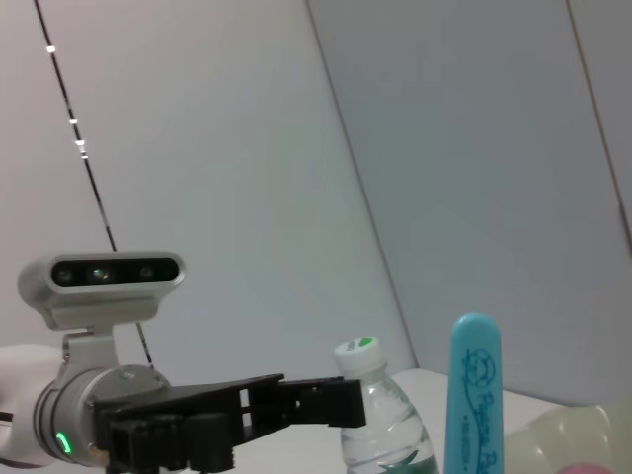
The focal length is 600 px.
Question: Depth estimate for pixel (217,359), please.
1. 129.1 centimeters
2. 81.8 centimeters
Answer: 2. 81.8 centimeters

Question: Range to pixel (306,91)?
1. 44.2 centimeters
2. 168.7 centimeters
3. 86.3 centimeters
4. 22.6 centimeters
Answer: 3. 86.3 centimeters

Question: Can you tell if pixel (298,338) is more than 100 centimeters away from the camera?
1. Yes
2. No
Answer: 2. No

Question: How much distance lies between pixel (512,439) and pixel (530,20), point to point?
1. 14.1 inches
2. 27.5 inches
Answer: 1. 14.1 inches

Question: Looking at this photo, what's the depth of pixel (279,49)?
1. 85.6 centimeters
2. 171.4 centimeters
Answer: 1. 85.6 centimeters

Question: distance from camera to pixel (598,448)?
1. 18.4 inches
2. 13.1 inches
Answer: 1. 18.4 inches

